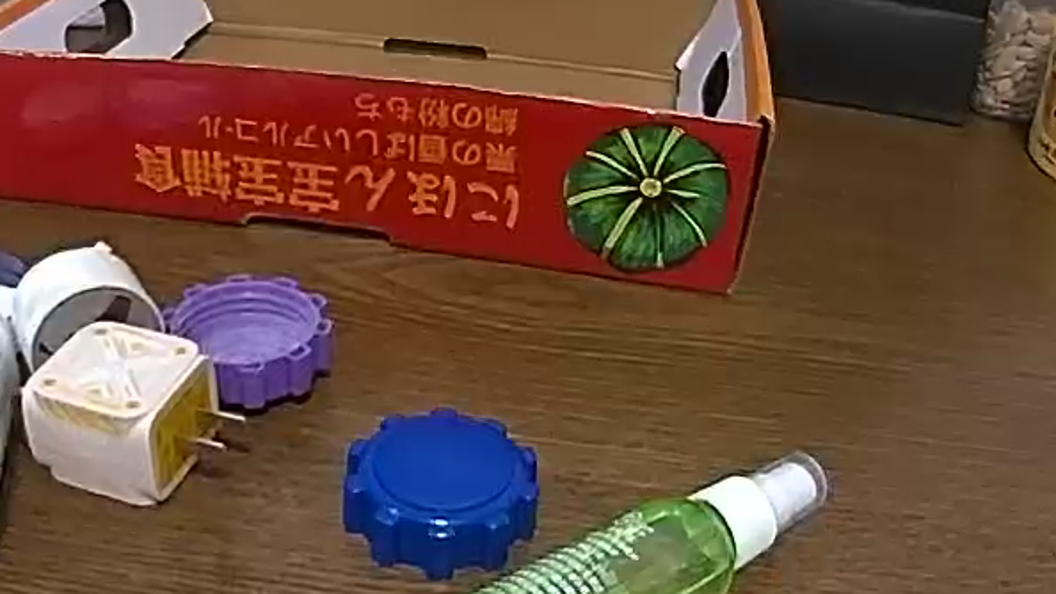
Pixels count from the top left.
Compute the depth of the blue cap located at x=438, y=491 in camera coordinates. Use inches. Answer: approx. 11.0 inches
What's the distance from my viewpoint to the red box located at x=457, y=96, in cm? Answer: approx. 37.2 centimetres
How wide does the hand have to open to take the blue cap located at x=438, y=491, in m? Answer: approx. 0.051 metres
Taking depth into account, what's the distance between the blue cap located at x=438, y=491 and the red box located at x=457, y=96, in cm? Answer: approx. 15.4 centimetres
